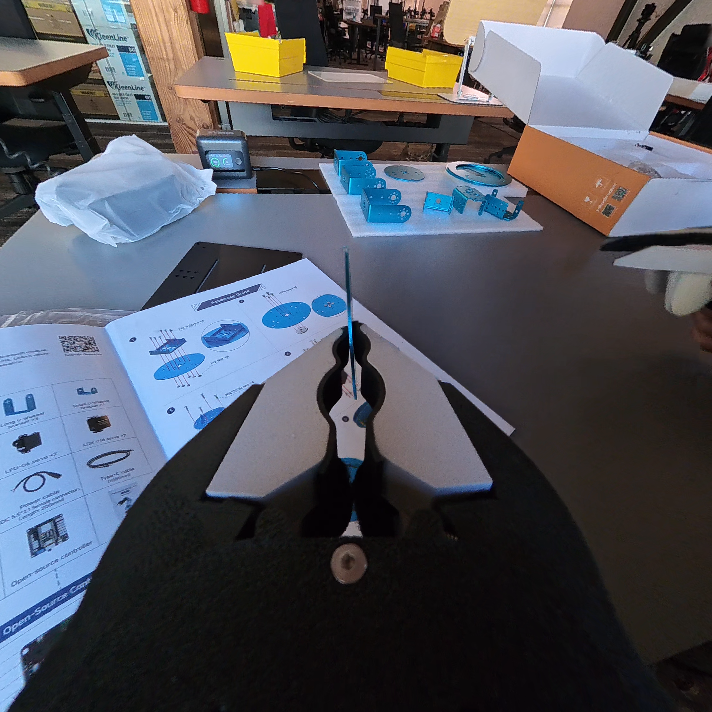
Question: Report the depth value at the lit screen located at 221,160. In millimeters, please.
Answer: Roughly 475 mm.

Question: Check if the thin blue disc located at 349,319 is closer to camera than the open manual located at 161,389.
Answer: yes

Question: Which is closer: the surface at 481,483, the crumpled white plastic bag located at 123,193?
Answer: The nearer one is the surface at 481,483.

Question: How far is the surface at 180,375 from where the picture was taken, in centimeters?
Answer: Its depth is about 23.4 cm.

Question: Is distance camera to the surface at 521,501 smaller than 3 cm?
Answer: no

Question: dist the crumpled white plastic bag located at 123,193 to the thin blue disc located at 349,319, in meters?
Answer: I'd say 0.360 m.

